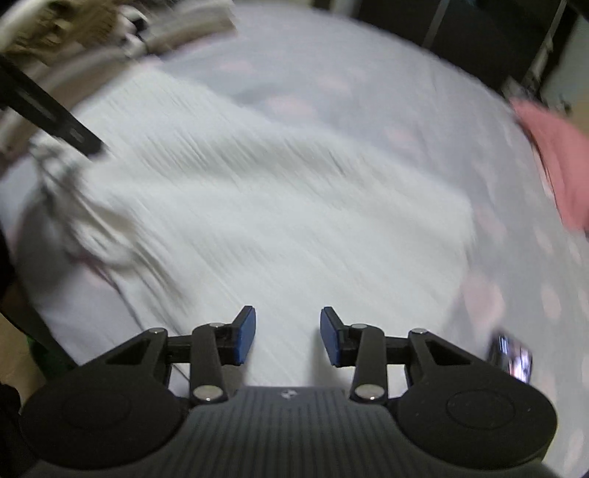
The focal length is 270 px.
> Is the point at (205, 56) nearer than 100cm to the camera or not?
Yes
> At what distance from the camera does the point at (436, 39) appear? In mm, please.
1520mm
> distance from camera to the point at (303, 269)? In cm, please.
21.7cm
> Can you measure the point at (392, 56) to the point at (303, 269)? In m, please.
1.019m
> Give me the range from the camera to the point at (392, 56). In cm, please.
80.0cm
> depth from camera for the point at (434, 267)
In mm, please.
229mm
